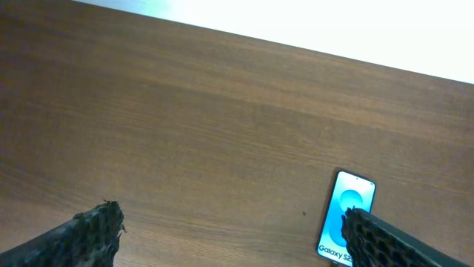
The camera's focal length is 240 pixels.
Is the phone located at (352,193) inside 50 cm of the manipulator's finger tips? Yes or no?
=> Yes.
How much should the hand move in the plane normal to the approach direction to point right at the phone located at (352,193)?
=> Right: 21.7 cm, down: 22.7 cm.
